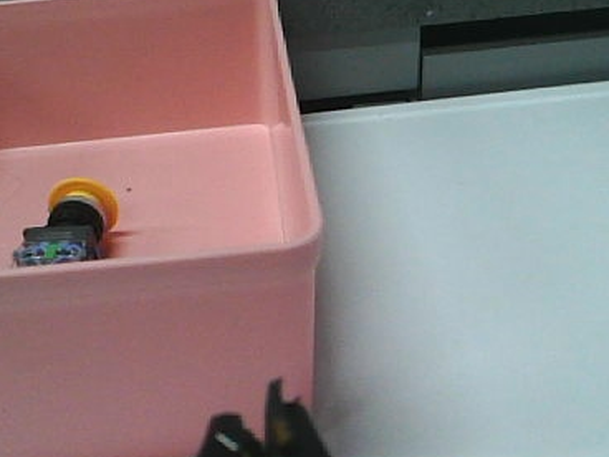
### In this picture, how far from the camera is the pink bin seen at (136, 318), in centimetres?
27.1 centimetres

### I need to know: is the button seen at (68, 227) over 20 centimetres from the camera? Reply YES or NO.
YES

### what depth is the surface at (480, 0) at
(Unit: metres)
0.558 metres

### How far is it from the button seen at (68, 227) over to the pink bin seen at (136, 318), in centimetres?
15.5 centimetres

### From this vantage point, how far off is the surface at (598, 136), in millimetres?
528 millimetres

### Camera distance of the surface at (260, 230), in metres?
0.455 metres

